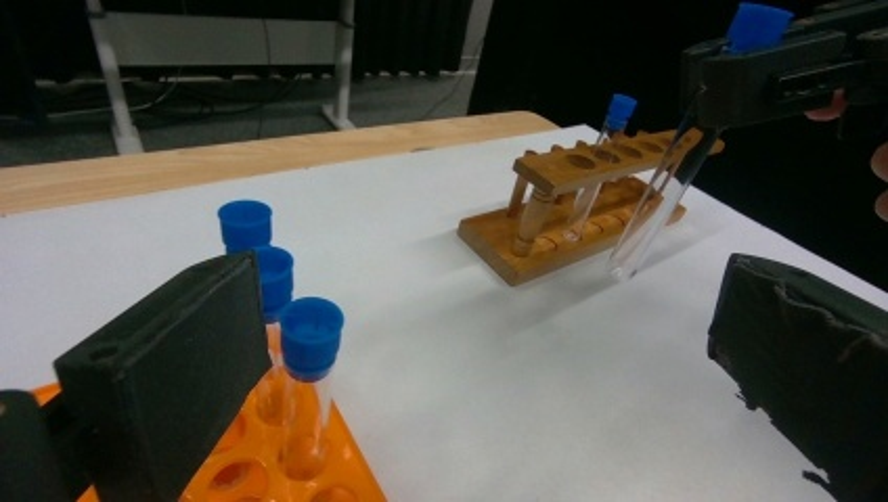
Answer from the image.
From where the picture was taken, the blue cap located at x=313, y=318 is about 119 mm away.
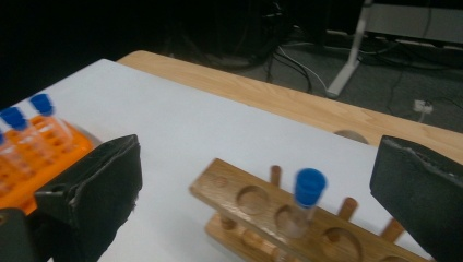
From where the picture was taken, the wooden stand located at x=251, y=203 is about 165 mm away.
